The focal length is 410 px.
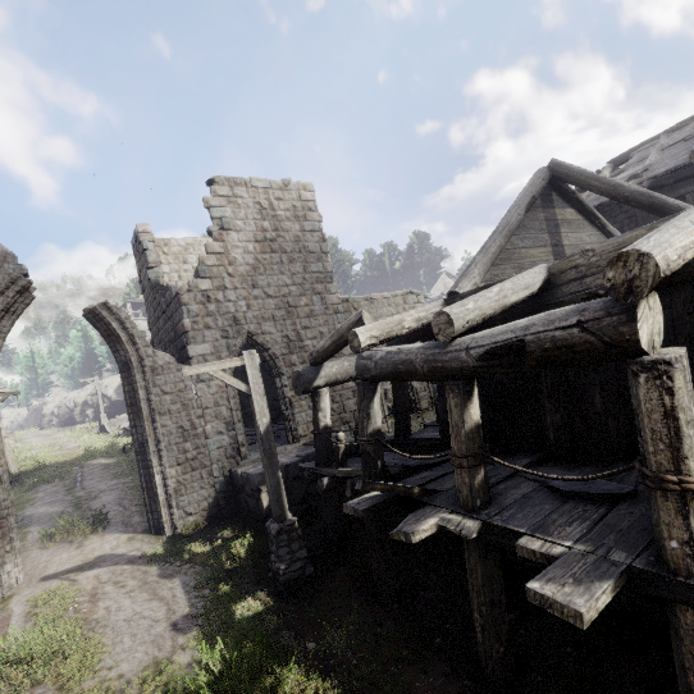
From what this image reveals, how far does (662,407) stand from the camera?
11.2ft

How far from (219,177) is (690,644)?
1543 cm

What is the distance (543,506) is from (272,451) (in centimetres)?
520

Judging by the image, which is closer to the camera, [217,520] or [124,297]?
[217,520]

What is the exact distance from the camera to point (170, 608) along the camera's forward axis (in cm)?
777

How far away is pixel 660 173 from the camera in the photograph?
15794mm

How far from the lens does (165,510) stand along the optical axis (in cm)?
1133

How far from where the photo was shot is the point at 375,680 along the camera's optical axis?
18.6 feet

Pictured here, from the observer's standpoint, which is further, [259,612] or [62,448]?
[62,448]

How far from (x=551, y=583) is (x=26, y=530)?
15.9 meters

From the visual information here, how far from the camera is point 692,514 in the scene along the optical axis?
133 inches

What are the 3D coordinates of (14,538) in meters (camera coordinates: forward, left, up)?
(9.72, 8.11, -4.67)

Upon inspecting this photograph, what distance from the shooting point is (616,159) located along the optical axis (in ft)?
70.6

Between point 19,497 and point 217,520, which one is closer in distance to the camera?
point 217,520

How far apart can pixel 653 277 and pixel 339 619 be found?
692 centimetres

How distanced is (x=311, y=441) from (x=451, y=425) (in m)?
9.14

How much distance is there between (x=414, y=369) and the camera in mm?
5926

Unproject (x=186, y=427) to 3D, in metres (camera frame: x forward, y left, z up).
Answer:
(12.17, 4.85, -2.41)

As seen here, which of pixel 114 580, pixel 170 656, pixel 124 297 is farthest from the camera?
pixel 124 297

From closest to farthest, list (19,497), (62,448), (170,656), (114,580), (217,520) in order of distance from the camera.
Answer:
(170,656) < (114,580) < (217,520) < (19,497) < (62,448)

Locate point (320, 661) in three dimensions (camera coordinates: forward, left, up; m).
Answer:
(6.20, 0.41, -4.75)

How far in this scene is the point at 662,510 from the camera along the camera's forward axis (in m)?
3.50

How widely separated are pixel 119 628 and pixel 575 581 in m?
7.94
